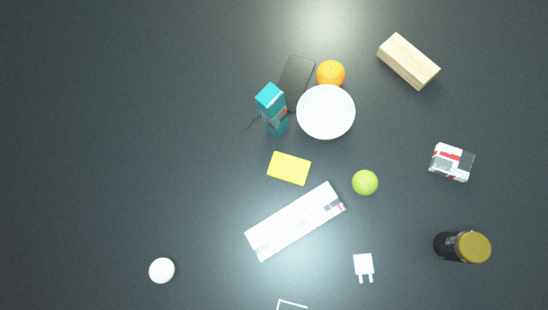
What depth would a depth sensor at the camera report for the ball at (161, 270)? [inches]

~29.4 in

What's the depth to the sponge at (289, 168)? [inches]

~31.6 in

Distance of the block at (408, 61) from the lens? [inches]

~32.5 in

Using depth, how far is the ball at (161, 270) from the spot at (296, 226)? [inches]

~12.5 in

The plug at (363, 265): more than 20 in from the lens or not?

Yep

which one closer to camera, the spot at (397, 49) or the spot at (296, 226)?

The spot at (296, 226)

Let me know the depth of the spot at (297, 68). [inches]

~34.9 in

Check the photo: how much farther is the spot at (185, 65) than the spot at (493, 257)? [inches]

~7.6 in

